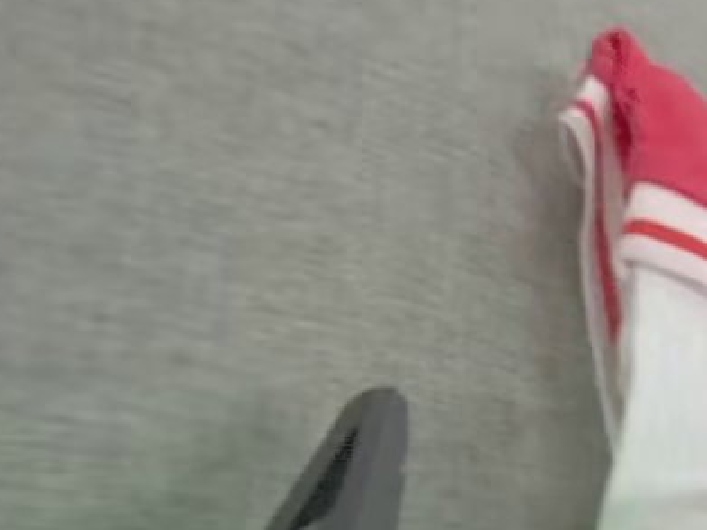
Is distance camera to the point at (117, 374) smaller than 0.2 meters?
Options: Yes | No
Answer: Yes
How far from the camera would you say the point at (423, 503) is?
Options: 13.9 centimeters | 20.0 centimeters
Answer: 13.9 centimeters
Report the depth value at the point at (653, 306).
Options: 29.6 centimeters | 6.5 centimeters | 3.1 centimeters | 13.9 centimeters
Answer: 13.9 centimeters
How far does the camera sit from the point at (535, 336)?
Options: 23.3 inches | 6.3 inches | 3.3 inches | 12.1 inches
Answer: 6.3 inches
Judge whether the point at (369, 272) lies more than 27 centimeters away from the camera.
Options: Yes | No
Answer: No
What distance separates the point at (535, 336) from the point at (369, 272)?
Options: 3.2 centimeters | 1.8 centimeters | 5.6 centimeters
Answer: 3.2 centimeters
